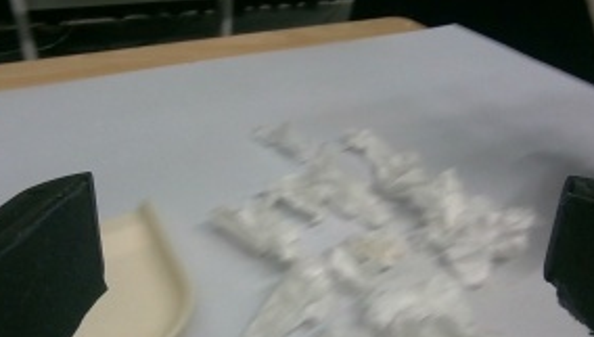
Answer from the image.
For the spot at pixel [145, 235] and the spot at pixel [486, 74], which is farther from the camera? The spot at pixel [486, 74].
Who's farther from the camera here, the spot at pixel [289, 273] or the spot at pixel [500, 153]? The spot at pixel [500, 153].
Find the depth of the spot at pixel [82, 189]. (in millimetres) Roughly is fine. 80 millimetres.
How far is the spot at pixel [486, 74] away from the spot at pixel [500, 153], in millimetres? Roughly is fine. 176 millimetres.
